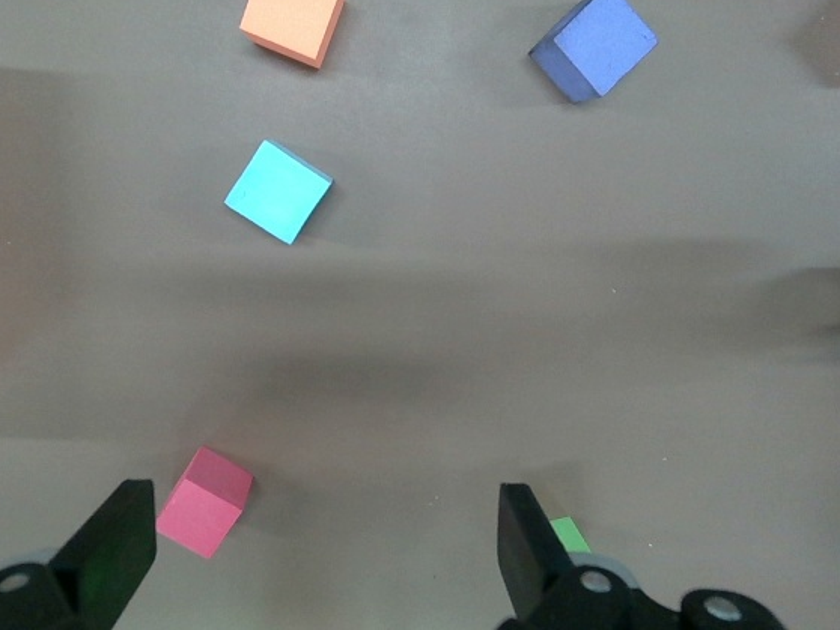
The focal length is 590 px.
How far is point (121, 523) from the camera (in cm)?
12.9
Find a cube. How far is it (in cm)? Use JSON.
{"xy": [295, 2], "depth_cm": 42.3}
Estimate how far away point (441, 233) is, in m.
0.526
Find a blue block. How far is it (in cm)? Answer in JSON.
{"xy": [599, 39], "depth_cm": 43.6}
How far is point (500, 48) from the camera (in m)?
0.495
